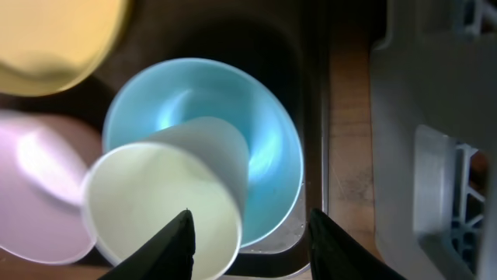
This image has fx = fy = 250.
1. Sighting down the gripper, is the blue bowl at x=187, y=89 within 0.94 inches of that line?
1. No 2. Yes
1
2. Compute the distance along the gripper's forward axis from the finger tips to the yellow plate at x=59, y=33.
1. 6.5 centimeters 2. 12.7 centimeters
2
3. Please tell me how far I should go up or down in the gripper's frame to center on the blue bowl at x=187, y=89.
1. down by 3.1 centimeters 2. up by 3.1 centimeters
2
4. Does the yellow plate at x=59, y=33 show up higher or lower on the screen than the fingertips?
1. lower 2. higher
2
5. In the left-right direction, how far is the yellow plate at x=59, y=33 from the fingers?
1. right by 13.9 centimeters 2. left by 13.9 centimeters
2
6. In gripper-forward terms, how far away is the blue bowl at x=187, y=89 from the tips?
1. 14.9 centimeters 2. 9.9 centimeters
2
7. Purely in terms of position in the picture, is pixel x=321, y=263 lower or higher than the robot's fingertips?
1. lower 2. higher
1
